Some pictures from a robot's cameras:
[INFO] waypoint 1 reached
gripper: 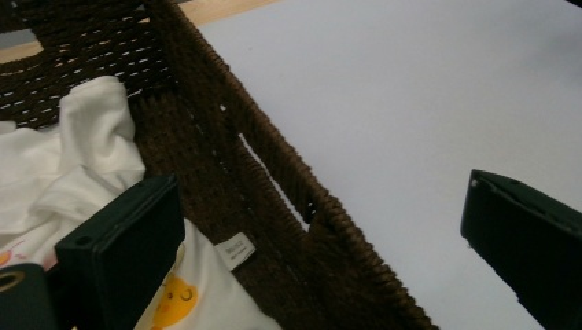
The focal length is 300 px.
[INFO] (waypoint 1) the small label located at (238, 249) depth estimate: 213 mm
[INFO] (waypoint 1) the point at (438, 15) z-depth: 433 mm
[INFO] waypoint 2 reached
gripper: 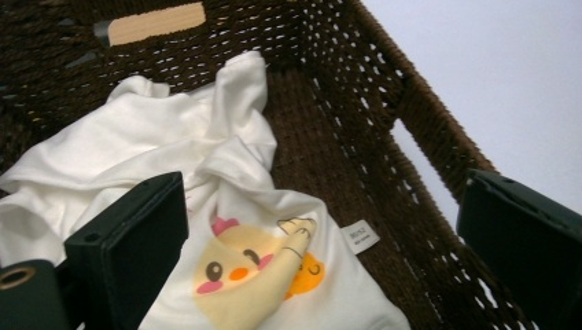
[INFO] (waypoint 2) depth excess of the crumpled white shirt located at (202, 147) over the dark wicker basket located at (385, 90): 52 mm
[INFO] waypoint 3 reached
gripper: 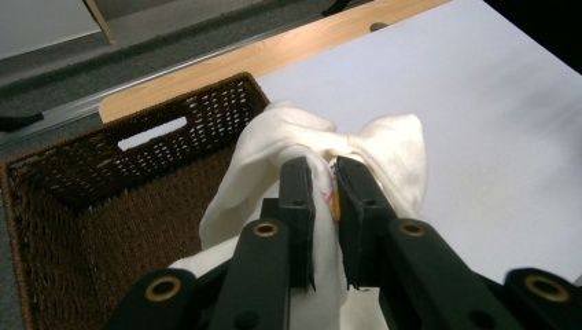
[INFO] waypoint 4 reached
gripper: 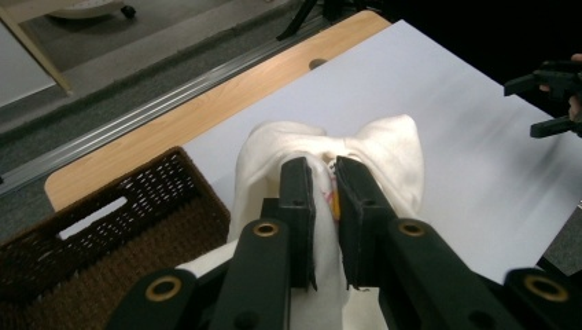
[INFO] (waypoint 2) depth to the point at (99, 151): 217 mm
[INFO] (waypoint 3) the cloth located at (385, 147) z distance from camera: 121 mm
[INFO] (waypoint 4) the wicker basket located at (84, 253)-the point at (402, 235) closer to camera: the point at (402, 235)
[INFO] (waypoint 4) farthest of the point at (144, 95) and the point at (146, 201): the point at (144, 95)
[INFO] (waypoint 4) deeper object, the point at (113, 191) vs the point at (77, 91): the point at (77, 91)
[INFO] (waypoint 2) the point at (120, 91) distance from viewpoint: 242 mm
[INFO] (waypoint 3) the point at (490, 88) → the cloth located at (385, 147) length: 544 mm
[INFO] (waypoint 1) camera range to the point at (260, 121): 138 mm
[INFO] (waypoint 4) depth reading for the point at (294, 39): 1569 mm
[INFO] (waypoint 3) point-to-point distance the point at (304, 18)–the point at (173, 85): 1187 mm
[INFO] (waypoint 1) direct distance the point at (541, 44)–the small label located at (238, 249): 487 mm
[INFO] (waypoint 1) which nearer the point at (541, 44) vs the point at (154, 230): the point at (154, 230)
